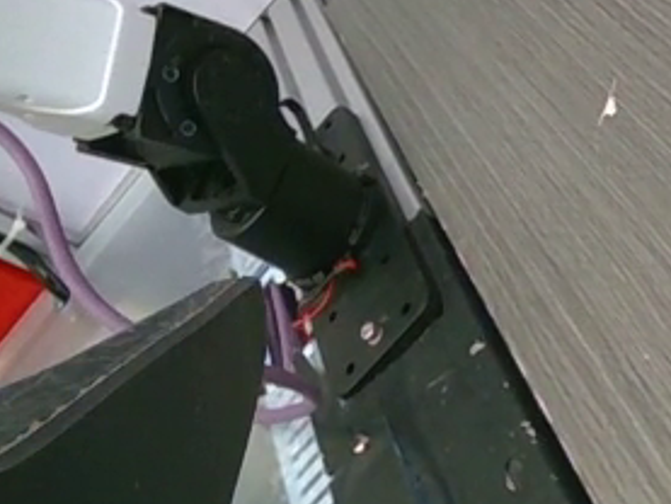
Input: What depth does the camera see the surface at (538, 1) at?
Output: about 536 millimetres
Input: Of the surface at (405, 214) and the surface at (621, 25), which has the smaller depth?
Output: the surface at (621, 25)
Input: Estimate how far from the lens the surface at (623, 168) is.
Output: about 429 millimetres
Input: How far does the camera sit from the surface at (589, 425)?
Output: about 383 millimetres
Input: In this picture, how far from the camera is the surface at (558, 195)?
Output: about 455 millimetres
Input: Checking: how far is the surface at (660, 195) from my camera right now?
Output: about 405 millimetres
